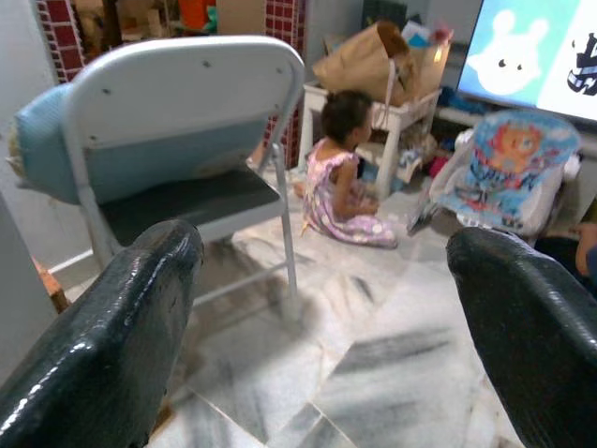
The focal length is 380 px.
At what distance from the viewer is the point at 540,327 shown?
0.066m

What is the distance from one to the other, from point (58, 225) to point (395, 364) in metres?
0.955

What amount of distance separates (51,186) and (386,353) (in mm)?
828

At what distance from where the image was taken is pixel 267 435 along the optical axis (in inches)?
31.97

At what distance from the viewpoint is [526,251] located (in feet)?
0.257

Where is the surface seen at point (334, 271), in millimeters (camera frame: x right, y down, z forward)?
(113, 151, 1214)

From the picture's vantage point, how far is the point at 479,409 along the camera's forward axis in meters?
0.871

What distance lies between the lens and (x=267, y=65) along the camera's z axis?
2.134 ft

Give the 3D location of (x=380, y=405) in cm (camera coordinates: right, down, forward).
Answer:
(18.7, 41.6, 87.0)

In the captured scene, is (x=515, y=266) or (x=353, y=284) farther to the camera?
(x=353, y=284)

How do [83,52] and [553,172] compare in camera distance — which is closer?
[83,52]

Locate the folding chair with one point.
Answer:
(177, 122)

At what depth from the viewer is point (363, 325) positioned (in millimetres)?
1045

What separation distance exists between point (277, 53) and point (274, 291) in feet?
2.286

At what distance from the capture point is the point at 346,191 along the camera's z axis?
4.247 ft

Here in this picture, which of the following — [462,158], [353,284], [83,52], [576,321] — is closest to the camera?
[576,321]

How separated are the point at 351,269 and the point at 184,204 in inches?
24.20

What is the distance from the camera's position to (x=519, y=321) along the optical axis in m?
0.072
